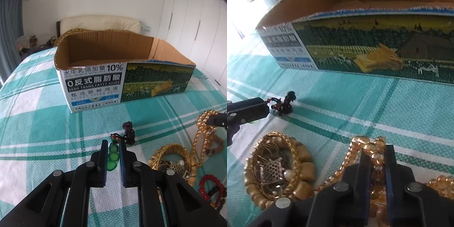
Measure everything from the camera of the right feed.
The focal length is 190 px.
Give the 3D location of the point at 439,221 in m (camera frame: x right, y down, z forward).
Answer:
(0.031, 0.037, 0.049)

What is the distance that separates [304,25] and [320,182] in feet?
0.513

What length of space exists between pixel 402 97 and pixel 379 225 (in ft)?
0.397

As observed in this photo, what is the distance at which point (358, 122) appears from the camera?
7.18 inches

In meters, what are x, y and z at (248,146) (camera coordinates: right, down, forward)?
(-0.119, 0.043, 0.221)

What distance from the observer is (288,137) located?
177 mm

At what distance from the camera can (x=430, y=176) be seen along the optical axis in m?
0.130

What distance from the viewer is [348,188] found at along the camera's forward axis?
0.242 feet

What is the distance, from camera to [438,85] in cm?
17.1

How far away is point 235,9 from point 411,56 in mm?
3128

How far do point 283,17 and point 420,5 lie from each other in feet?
0.761

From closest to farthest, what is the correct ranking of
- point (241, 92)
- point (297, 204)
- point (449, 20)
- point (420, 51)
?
1. point (297, 204)
2. point (449, 20)
3. point (420, 51)
4. point (241, 92)

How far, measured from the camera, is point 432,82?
0.575 feet

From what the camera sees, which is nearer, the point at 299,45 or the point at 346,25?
the point at 346,25

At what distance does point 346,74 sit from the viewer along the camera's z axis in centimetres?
22.8

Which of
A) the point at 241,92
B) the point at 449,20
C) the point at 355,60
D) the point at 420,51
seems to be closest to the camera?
the point at 449,20

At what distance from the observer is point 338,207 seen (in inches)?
2.67

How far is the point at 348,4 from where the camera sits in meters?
0.338

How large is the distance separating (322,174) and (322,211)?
107 millimetres

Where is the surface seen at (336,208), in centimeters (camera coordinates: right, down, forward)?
(-0.3, 3.6, 6.6)

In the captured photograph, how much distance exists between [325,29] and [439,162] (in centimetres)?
16.3

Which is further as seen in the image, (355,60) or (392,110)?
(355,60)

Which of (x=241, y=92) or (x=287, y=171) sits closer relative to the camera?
(x=287, y=171)
